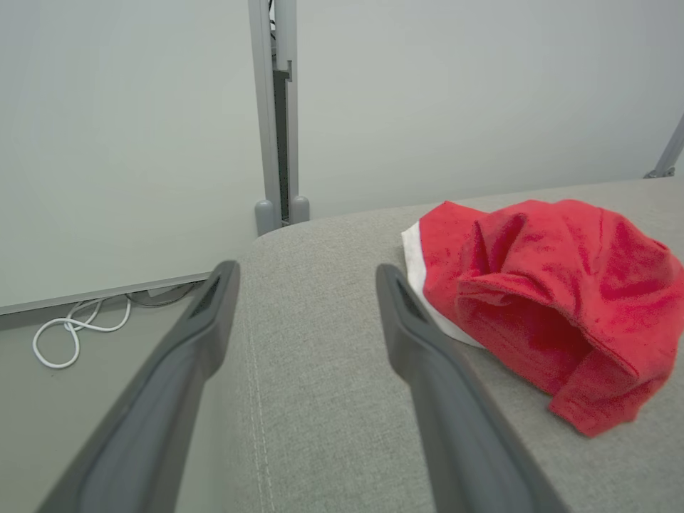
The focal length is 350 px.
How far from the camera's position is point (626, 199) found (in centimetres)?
50.1

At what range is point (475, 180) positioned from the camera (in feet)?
2.832

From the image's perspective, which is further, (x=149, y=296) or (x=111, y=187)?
(x=149, y=296)

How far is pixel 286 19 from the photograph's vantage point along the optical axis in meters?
0.546

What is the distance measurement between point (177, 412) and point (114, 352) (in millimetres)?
771

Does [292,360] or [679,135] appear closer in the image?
[292,360]

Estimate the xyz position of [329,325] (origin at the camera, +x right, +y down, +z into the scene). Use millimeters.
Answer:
(-11, 57, 290)

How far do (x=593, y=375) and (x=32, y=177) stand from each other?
779 millimetres

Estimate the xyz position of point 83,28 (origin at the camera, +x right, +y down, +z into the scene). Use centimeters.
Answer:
(-37.7, -33.4, 45.8)

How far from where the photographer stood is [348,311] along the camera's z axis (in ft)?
0.982

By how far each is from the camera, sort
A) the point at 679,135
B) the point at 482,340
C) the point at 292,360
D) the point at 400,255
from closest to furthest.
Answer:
the point at 482,340
the point at 292,360
the point at 400,255
the point at 679,135

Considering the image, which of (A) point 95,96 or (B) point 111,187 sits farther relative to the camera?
(B) point 111,187

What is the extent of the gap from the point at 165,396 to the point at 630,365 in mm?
213

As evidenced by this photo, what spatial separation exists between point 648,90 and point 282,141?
89.7cm

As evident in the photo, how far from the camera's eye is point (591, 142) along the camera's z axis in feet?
2.974

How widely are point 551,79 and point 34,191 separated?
3.422 ft

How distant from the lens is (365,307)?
0.302 meters

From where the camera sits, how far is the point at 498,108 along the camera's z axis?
30.07 inches

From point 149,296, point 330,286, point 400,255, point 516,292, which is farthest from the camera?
point 149,296

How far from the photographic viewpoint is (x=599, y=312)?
0.622 feet

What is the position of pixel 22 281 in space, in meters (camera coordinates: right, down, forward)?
(-0.645, 0.050, 0.632)

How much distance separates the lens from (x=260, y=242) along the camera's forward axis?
0.424 meters

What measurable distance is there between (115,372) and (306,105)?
631 mm
